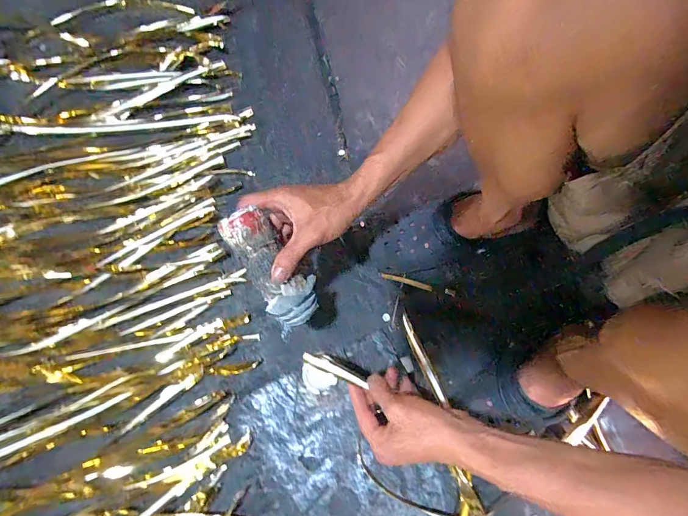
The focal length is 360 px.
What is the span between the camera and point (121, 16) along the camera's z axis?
0.649 metres

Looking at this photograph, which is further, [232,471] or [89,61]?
[89,61]

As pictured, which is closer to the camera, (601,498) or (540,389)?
(601,498)

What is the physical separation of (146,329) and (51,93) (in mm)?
451

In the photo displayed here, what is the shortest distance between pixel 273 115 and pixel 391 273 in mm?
359

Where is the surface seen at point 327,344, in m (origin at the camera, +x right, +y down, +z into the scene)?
(-0.025, 0.131, 0.552)

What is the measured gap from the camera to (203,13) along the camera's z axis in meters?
0.657

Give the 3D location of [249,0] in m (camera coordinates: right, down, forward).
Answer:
(-0.173, -0.469, 0.661)

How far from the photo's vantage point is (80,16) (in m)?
0.639

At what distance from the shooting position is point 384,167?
39.5 cm

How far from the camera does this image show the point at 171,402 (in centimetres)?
50.6

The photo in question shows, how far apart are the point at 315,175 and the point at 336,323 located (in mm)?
260

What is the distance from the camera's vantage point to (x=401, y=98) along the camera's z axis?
28.04 inches

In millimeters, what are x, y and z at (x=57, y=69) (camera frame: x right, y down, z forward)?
(-495, -326, 627)

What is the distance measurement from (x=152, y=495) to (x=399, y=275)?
17.55 inches

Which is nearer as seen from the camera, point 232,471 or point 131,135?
point 232,471

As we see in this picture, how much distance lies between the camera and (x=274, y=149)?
0.637 meters

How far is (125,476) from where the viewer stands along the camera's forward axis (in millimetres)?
467

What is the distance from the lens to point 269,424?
500 mm

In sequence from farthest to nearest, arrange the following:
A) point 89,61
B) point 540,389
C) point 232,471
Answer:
point 89,61 → point 232,471 → point 540,389

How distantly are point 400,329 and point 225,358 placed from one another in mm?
263

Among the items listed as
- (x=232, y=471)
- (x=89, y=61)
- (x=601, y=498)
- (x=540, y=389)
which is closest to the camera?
(x=601, y=498)

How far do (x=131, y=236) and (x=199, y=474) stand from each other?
364mm
